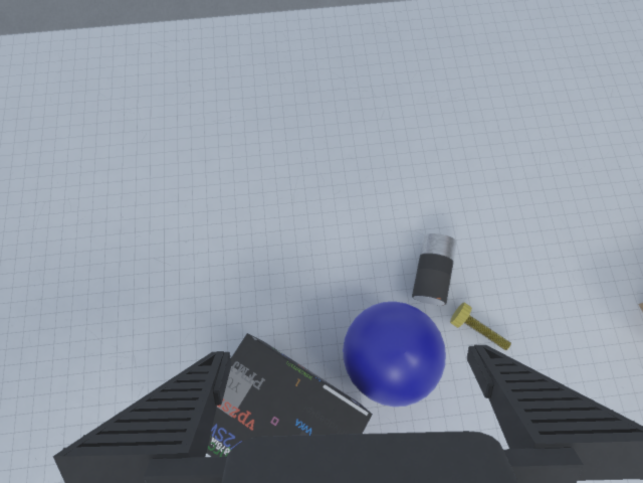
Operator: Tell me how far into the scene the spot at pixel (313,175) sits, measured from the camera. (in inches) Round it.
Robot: Roughly 14 inches.
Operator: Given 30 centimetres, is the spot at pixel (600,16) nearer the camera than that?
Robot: Nope
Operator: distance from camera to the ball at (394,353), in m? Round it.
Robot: About 0.25 metres.
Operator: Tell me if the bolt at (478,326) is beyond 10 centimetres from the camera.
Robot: Yep
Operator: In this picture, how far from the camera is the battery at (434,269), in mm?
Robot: I'd estimate 308 millimetres.
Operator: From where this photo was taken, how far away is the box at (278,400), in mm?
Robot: Looks like 236 millimetres.
